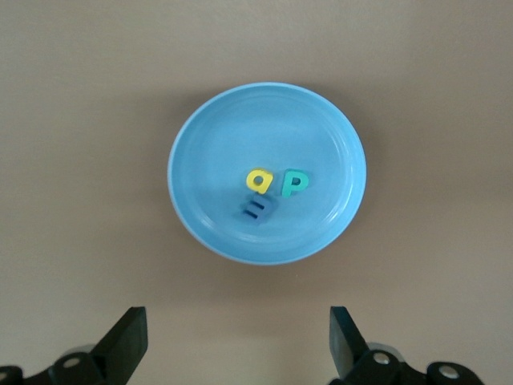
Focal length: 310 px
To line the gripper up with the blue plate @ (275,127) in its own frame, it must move 11.7 centimetres up.
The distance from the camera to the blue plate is 31.0 centimetres.
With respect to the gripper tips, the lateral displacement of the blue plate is 2.6 centimetres right.
